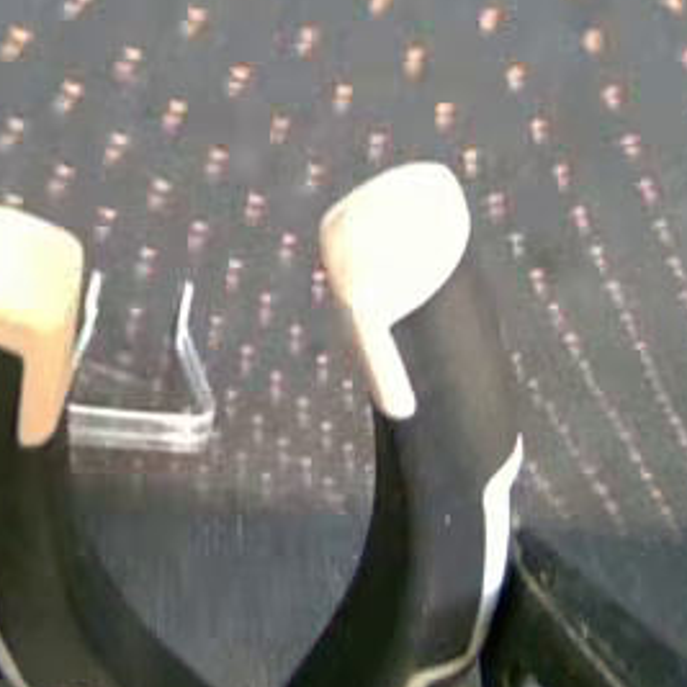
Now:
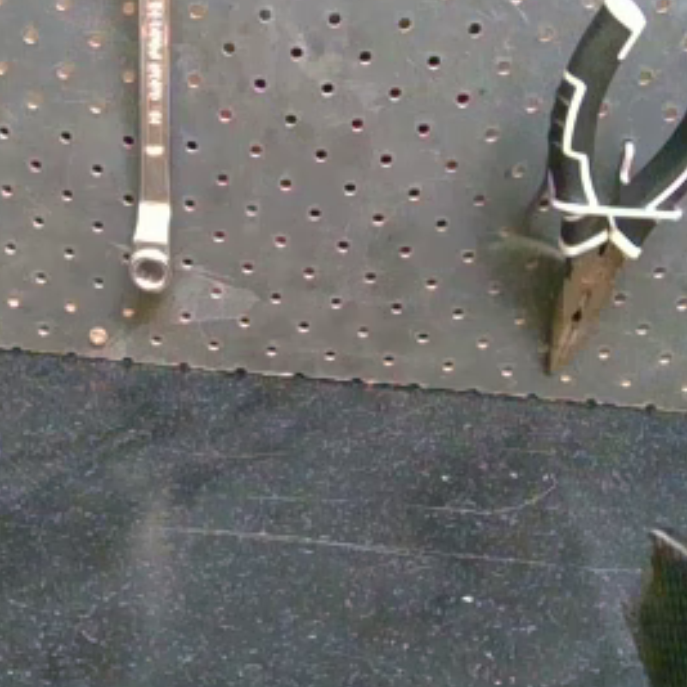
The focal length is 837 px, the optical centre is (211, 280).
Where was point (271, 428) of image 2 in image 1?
out of view
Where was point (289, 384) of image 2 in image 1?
out of view
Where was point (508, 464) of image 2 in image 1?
hidden
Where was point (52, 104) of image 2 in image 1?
out of view
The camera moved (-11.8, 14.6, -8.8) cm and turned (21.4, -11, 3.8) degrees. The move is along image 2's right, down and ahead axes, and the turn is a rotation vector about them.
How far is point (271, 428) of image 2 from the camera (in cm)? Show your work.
Same point in image 1: out of view, so can't triangulate
Depth: about 35.1 cm
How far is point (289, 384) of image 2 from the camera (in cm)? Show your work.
Same point in image 1: out of view, so can't triangulate
Depth: about 37.6 cm
